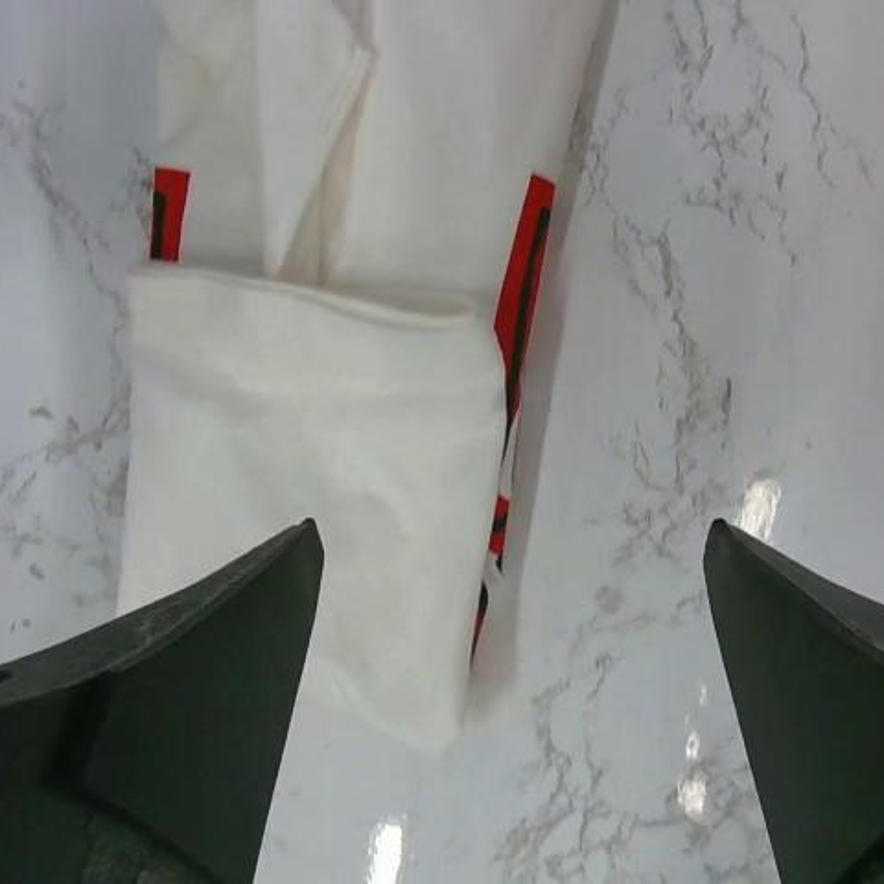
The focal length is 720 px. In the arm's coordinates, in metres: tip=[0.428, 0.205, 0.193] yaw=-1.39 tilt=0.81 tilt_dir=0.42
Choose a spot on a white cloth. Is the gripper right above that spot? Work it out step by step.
White cloth: pixel (315, 360)
Where the gripper would land: (610, 455)
Gap right in the image ≈ -0.125 m
Gap up in the image ≈ 0.044 m
Image right, in the arm's axes = (cos(yaw), sin(yaw)) = (cos(-1.39), sin(-1.39)) = (0.180, -0.984)
Image up, in the arm's axes = (-sin(yaw), cos(yaw)) = (0.984, 0.180)
Move = gap right × image right + gap up × image up = -0.125 × (0.180, -0.984) + 0.044 × (0.984, 0.180) = (0.021, 0.131) m
Target = tip + move = (0.428, 0.205) + (0.021, 0.131) = (0.449, 0.336) m
Length of the move = √(0.021² + 0.131²) = 0.133 m
Lined up (within 0.02 m)? 0.133 ≥ 0.02, so no
